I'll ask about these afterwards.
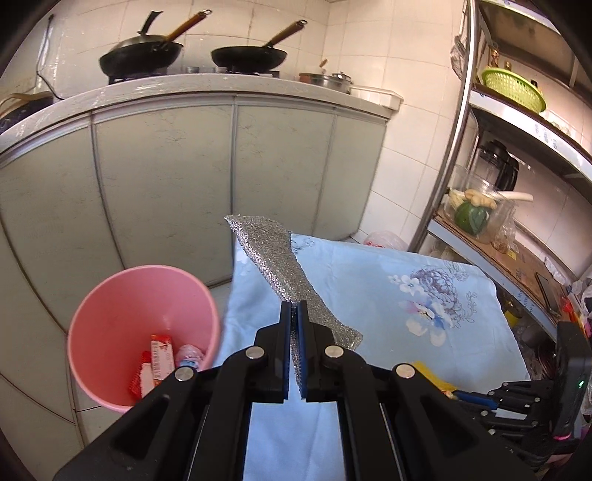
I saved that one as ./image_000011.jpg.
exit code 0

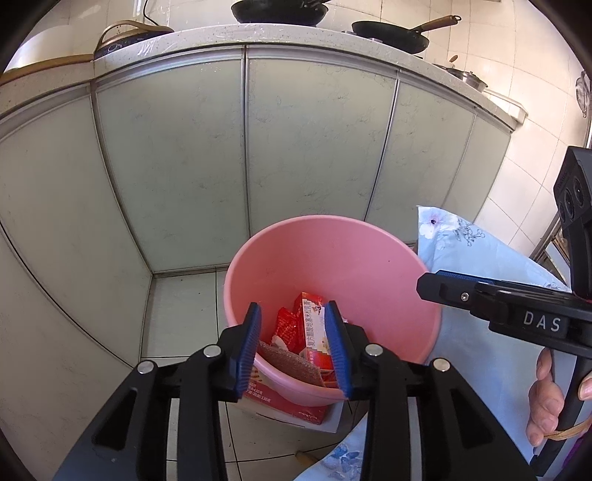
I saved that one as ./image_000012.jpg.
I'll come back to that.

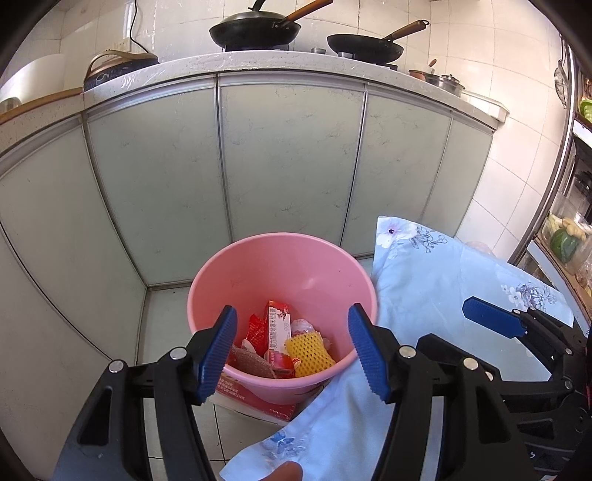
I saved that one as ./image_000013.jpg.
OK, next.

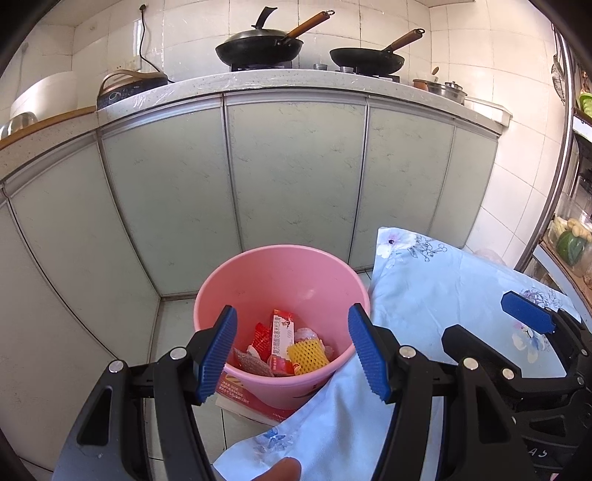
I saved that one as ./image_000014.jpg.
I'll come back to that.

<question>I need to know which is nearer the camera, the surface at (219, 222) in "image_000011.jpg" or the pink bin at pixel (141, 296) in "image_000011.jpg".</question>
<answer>pink bin at pixel (141, 296) in "image_000011.jpg"</answer>
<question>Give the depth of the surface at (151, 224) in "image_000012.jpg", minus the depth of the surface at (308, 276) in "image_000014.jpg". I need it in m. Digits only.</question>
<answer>0.204</answer>
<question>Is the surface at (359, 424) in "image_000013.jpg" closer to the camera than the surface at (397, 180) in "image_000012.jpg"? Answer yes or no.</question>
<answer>Yes.</answer>
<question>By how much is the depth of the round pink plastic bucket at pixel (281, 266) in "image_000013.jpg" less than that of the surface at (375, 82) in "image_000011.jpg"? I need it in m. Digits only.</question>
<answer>0.508</answer>
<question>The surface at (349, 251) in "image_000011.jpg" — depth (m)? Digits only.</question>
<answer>0.397</answer>
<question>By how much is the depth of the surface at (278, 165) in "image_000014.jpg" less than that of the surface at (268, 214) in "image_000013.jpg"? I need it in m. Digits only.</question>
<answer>0.094</answer>
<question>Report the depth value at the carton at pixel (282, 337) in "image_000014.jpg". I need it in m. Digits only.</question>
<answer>0.378</answer>
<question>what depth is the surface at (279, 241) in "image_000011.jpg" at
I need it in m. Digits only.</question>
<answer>0.158</answer>
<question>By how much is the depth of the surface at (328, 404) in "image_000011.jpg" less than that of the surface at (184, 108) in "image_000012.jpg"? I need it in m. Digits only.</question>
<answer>0.202</answer>
